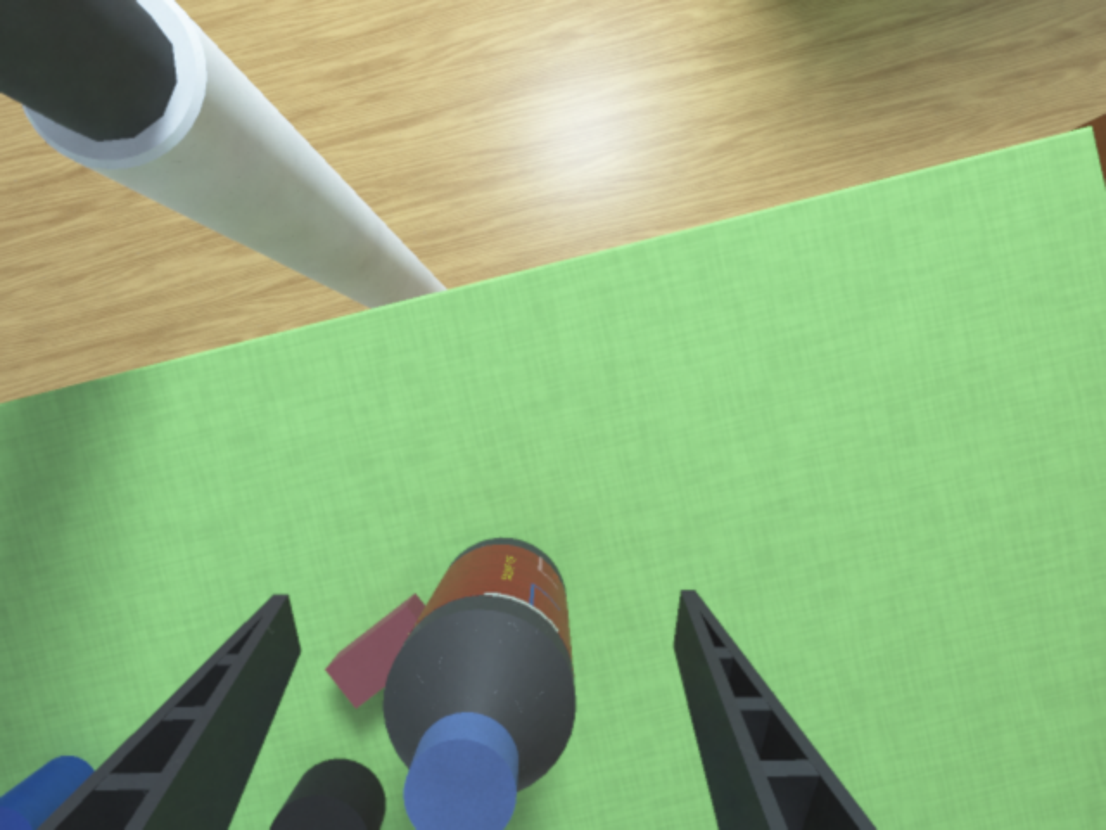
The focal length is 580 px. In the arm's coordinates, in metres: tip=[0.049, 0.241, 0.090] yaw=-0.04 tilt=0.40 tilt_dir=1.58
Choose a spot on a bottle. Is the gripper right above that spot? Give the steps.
Bottle: at (483, 687)
Spot straight below the gripper: (522, 491)
Error right in the image ~ -0.006 m
Error up in the image ~ -0.039 m
Image right, in the arm's axes = (cos(yaw), sin(yaw)) = (cos(-0.04), sin(-0.04)) = (0.999, -0.040)
Image up, in the arm's axes = (-sin(yaw), cos(yaw)) = (0.040, 0.999)
Move = error right * image right + error up * image up = -0.006 * (0.999, -0.040) + (-0.039) * (0.040, 0.999) = (-0.008, -0.039) m
Target = tip + move = (0.049, 0.241) + (-0.008, -0.039) = (0.041, 0.202) m
Distance to move = sqrt((-0.008)**2 + (-0.039)**2) = 0.040 m
Lined up (within 0.02 m)? 0.040 >= 0.02, so no
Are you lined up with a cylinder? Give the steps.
Cylinder: at (42, 792)
Spot straight below the gripper: (522, 491)
Error right in the image ~ -0.228 m
Error up in the image ~ -0.139 m
Image right, in the arm's axes = (cos(yaw), sin(yaw)) = (cos(-0.04), sin(-0.04)) = (0.999, -0.040)
Image up, in the arm's axes = (-sin(yaw), cos(yaw)) = (0.040, 0.999)
Move = error right * image right + error up * image up = -0.228 * (0.999, -0.040) + (-0.139) * (0.040, 0.999) = (-0.233, -0.130) m
Target = tip + move = (0.049, 0.241) + (-0.233, -0.130) = (-0.184, 0.111) m
Distance to move = sqrt((-0.233)**2 + (-0.130)**2) = 0.267 m
Lined up (within 0.02 m)? 0.267 >= 0.02, so no
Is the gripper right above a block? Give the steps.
Block: at (374, 652)
Spot straight below the gripper: (522, 491)
Error right in the image ~ -0.071 m
Error up in the image ~ -0.075 m
Image right, in the arm's axes = (cos(yaw), sin(yaw)) = (cos(-0.04), sin(-0.04)) = (0.999, -0.040)
Image up, in the arm's axes = (-sin(yaw), cos(yaw)) = (0.040, 0.999)
Move = error right * image right + error up * image up = -0.071 * (0.999, -0.040) + (-0.075) * (0.040, 0.999) = (-0.074, -0.072) m
Target = tip + move = (0.049, 0.241) + (-0.074, -0.072) = (-0.025, 0.169) m
Distance to move = sqrt((-0.074)**2 + (-0.072)**2) = 0.103 m
Lined up (within 0.02 m)? 0.103 >= 0.02, so no
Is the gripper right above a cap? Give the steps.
Cap: at (334, 799)
Spot straight below the gripper: (522, 491)
Error right in the image ~ -0.088 m
Error up in the image ~ -0.142 m
Image right, in the arm's axes = (cos(yaw), sin(yaw)) = (cos(-0.04), sin(-0.04)) = (0.999, -0.040)
Image up, in the arm's axes = (-sin(yaw), cos(yaw)) = (0.040, 0.999)
Move = error right * image right + error up * image up = -0.088 * (0.999, -0.040) + (-0.142) * (0.040, 0.999) = (-0.094, -0.138) m
Target = tip + move = (0.049, 0.241) + (-0.094, -0.138) = (-0.045, 0.103) m
Distance to move = sqrt((-0.094)**2 + (-0.138)**2) = 0.167 m
Lined up (within 0.02 m)? 0.167 >= 0.02, so no
